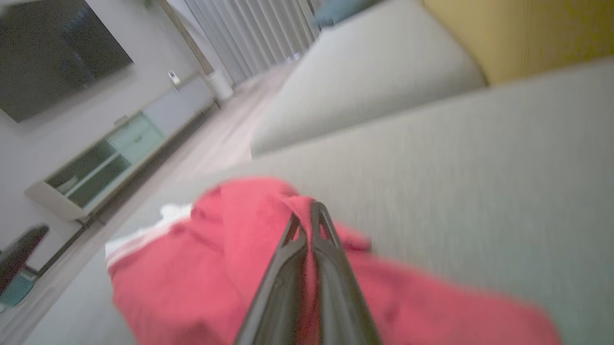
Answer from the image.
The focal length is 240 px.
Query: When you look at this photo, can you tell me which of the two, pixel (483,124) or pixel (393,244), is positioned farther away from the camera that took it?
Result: Pixel (483,124)
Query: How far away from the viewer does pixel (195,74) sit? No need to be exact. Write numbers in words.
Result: Two thousand seven hundred eighty-two millimetres
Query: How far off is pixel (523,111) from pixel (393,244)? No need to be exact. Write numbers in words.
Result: One hundred eighty-eight millimetres
